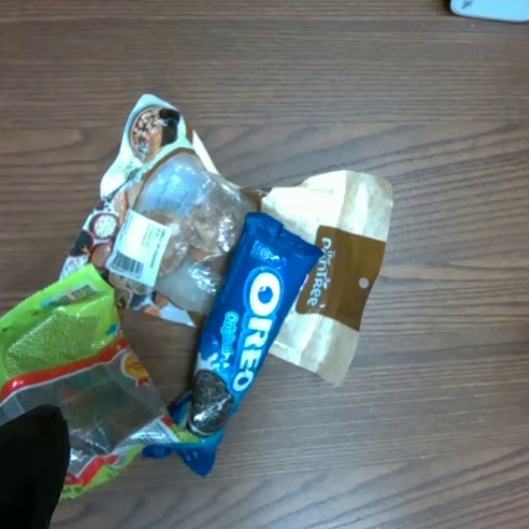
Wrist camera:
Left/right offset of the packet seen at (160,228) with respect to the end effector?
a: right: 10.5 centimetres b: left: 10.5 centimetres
b
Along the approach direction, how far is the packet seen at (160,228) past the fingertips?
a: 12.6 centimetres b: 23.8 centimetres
b
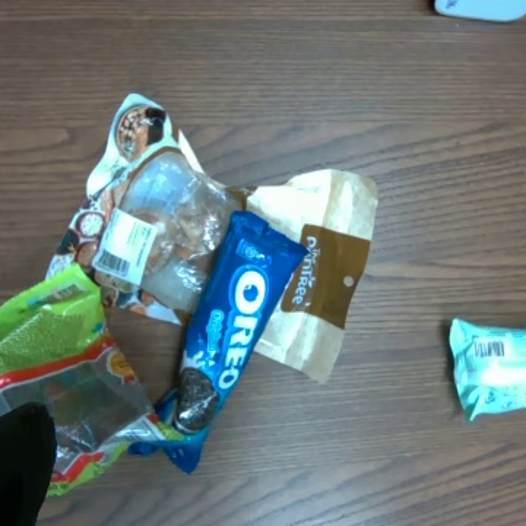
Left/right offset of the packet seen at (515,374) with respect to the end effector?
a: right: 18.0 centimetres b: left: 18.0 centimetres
a
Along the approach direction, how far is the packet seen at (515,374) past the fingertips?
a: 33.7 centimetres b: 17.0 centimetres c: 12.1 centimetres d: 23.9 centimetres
d
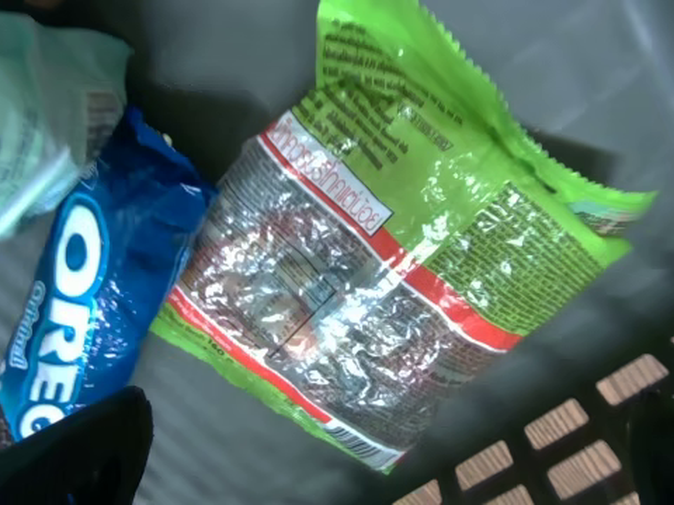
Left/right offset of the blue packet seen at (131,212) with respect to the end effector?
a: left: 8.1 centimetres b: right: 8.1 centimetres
a
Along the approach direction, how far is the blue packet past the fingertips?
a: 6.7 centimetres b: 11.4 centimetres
a
